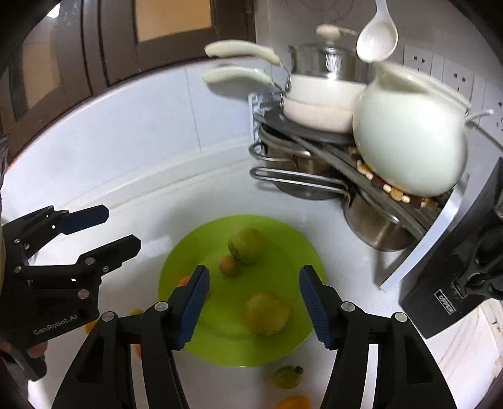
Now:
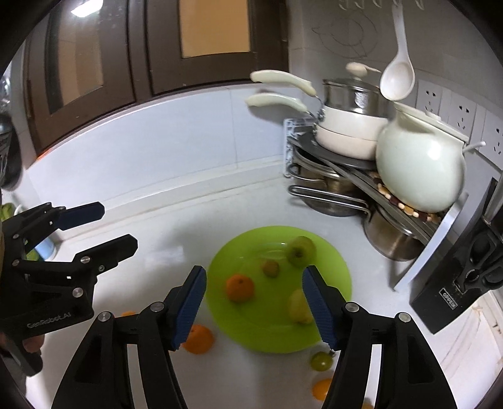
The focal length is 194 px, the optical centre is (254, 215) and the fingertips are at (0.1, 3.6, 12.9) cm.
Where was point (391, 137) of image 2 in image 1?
[371, 100]
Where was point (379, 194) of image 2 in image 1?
[358, 174]
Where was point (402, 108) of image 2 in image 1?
[383, 65]
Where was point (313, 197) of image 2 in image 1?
[282, 180]
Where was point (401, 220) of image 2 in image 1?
[387, 205]
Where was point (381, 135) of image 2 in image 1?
[359, 100]
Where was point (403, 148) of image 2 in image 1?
[387, 114]
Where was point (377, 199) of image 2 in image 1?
[356, 181]
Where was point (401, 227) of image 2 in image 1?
[388, 214]
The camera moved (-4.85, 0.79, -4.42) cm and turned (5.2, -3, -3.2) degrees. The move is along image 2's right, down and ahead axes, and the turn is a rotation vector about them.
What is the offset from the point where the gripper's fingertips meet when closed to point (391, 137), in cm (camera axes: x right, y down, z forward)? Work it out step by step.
In image 1: (371, 100)
Lens distortion: too large to triangulate
Depth by eye ≈ 19.2 cm
Right of the camera ≈ 18.0 cm
Down from the camera ≈ -10.3 cm
Offset = (right, down, depth) - fingertips = (18.0, -10.3, 19.2) - (0.1, 3.6, 12.9) = (17.9, -13.9, 6.3) cm
Between the fingers? no
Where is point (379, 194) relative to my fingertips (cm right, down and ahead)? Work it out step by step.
In image 1: (358, 174)
Lens distortion: too large to triangulate
Depth by eye ≈ 23.9 cm
Right of the camera ≈ 18.1 cm
Down from the camera ≈ -3.1 cm
Offset = (right, down, depth) - fingertips = (18.1, -3.1, 23.9) - (0.1, 3.6, 12.9) = (18.0, -6.7, 11.0) cm
Between the fingers? no
